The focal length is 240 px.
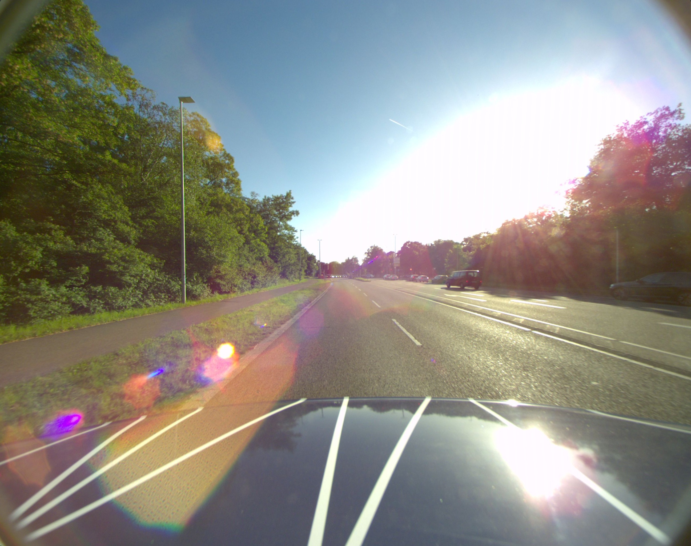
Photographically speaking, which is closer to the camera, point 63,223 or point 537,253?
point 63,223

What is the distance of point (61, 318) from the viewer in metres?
7.41

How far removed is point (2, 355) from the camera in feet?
16.7

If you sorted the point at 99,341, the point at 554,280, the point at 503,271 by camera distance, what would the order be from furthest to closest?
1. the point at 503,271
2. the point at 554,280
3. the point at 99,341

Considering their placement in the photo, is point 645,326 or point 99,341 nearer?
point 99,341

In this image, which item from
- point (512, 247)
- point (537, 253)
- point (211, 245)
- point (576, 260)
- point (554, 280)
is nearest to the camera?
point (211, 245)

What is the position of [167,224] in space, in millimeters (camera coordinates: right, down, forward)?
(-10657, -3042, 14375)

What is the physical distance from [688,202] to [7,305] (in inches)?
1728

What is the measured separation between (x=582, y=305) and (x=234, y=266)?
2006 cm

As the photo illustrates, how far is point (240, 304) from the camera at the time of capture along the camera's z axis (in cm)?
1415

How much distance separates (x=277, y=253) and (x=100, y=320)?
1438 inches

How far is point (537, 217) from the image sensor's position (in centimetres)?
6559

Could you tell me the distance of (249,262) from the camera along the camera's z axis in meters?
22.6

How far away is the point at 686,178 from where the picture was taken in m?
19.1

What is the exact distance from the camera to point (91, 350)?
18.4ft

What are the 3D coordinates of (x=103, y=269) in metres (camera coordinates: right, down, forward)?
(-9.13, -0.23, 9.09)

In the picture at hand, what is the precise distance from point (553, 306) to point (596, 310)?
5.02 ft

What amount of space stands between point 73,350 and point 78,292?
14.5ft

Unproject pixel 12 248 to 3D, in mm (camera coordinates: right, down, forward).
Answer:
(-10306, -842, 7487)

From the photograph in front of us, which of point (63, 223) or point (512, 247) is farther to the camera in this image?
point (512, 247)

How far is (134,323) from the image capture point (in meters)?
8.29

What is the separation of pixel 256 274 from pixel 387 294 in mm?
12078

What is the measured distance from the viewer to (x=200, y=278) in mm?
14223
